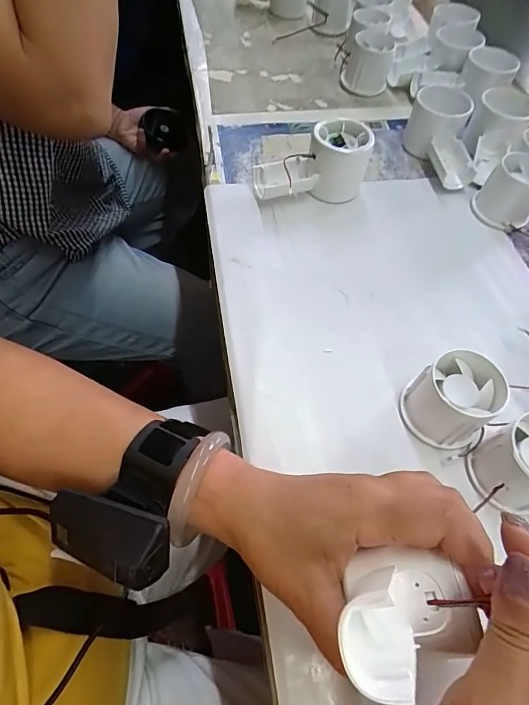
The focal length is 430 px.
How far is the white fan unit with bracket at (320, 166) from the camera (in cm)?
41.5
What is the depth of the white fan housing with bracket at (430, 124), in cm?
45.6
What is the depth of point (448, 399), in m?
0.276
